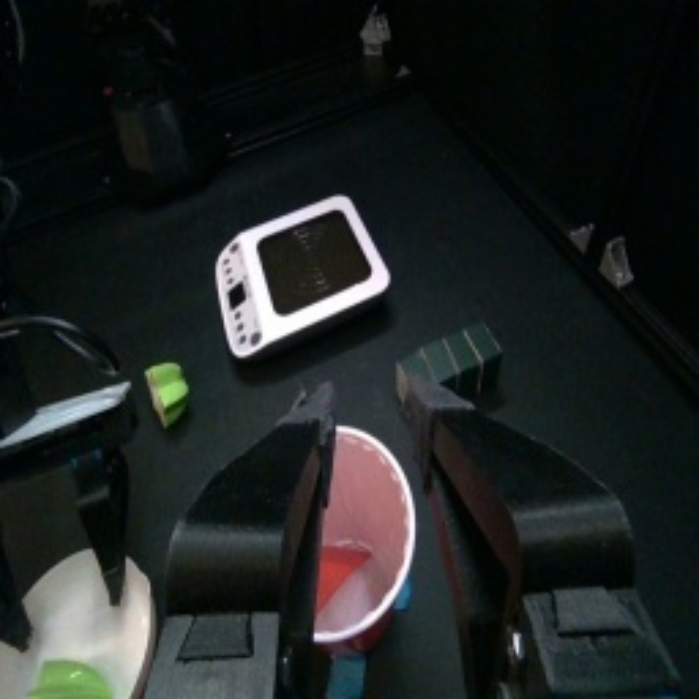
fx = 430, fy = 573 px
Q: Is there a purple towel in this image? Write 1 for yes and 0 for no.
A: 0
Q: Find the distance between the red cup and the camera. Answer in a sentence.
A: Relative to the camera, the red cup sits at a depth of 34.0 cm.
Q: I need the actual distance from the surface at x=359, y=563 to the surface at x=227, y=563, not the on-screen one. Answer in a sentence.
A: Measured in 3D, the distance from the surface at x=359, y=563 to the surface at x=227, y=563 is 29.7 cm.
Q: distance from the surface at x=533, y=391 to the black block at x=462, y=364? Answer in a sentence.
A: distance from the surface at x=533, y=391 to the black block at x=462, y=364 is roughly 8.9 cm
